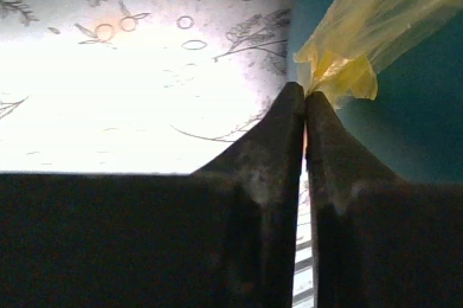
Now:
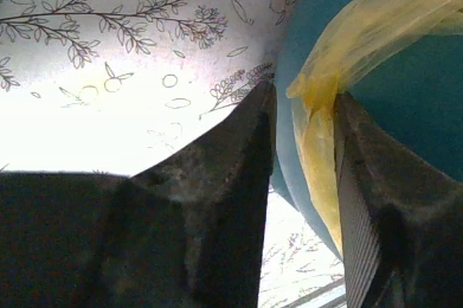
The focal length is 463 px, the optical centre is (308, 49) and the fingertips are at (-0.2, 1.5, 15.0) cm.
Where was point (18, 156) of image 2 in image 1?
[39, 90]
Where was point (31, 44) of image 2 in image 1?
out of view
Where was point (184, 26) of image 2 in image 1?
out of view
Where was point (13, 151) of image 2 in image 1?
[34, 83]
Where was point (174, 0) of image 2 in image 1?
out of view
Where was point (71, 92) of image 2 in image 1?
[88, 30]
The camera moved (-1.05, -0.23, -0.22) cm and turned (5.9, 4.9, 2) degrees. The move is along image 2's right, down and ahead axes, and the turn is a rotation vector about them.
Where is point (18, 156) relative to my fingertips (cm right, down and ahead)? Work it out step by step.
Match in image 1: (39, 90)
Lens distortion: small
Corrected for the turn = (39, 90) rotated by (-5.9, -4.9, -2) degrees = (-19, 153)
Disparity in x = -19 - 18 = -37 px
Pixels from centre = -19 - 308 = -327 px
Depth = (focal length × move right - pixels from centre × move ahead) / disparity = (463 × (-1.05) - (-327) × (-0.22)) / (-37) = (-486.15 - 71.94) / (-37) = -558.09 / (-37) = 15.1 cm
Right of the camera ≈ -9.6 cm
Down from the camera ≈ 3.6 cm
Offset = (right, down, depth) - fingertips = (-9.6, 3.6, 15.1) - (-0.2, 1.5, 15.0) = (-9.4, 2.1, 0.1) cm
Would closing now pinch that exact spot? no
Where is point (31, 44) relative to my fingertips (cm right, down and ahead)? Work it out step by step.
Match in image 1: out of view, so can't triangulate
Depth ≈ 14.9 cm
Right of the camera = (x - centre x) × depth / focal length = (31 - 308) × 14.9 / 463 = -8.9 cm
Down from the camera = (y - centre y) × depth / focal length = (44 - 49) × 14.9 / 463 = -0.2 cm
Offset = (right, down, depth) - fingertips = (-8.9, -0.2, 14.9) - (-0.2, 1.5, 15.0) = (-8.7, -1.7, -0.1) cm
Would closing now pinch that exact spot? no
